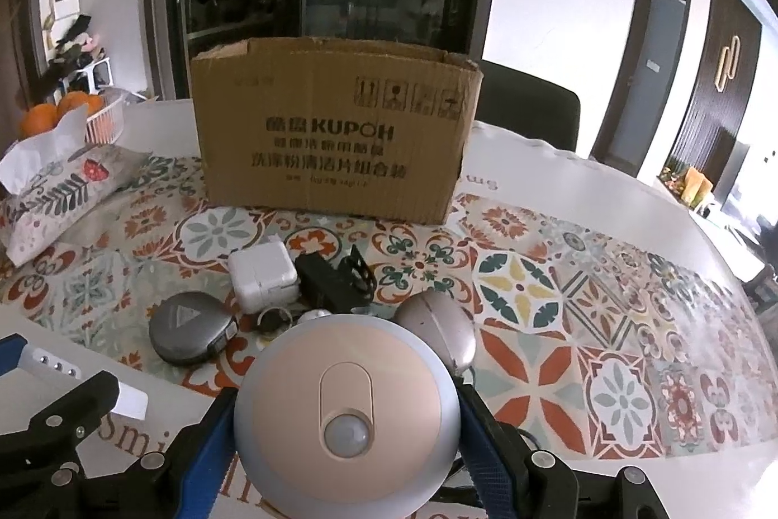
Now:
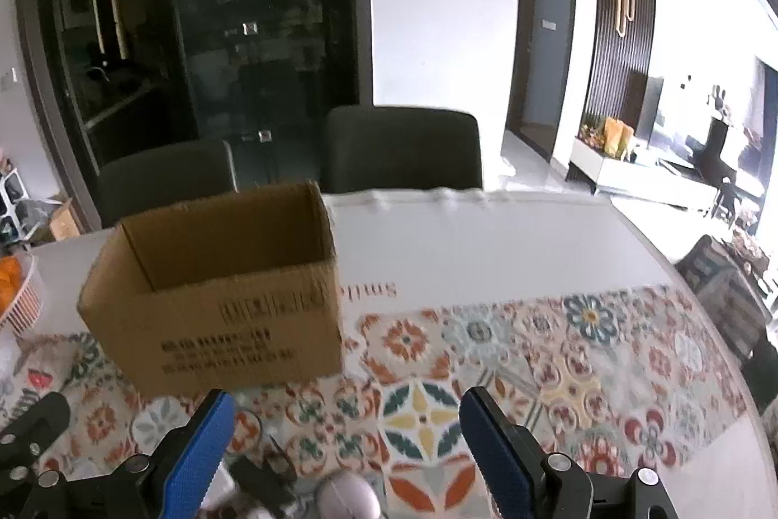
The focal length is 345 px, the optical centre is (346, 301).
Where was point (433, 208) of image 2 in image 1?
[533, 149]
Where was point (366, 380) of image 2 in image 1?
[463, 238]
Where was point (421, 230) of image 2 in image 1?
[522, 159]
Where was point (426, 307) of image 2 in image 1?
[524, 207]
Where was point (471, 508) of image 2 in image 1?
[566, 393]
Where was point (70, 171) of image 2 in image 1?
[163, 71]
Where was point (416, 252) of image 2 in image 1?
[516, 169]
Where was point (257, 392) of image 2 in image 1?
[343, 219]
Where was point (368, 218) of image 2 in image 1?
[472, 136]
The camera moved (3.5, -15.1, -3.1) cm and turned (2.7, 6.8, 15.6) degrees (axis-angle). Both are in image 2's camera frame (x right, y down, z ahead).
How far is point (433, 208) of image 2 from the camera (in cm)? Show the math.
In image 1: (533, 149)
Lens distortion: too large to triangulate
Depth by eye ≈ 57.9 cm
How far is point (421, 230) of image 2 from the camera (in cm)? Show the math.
In image 1: (522, 159)
Lens distortion: too large to triangulate
Depth by eye ≈ 53.4 cm
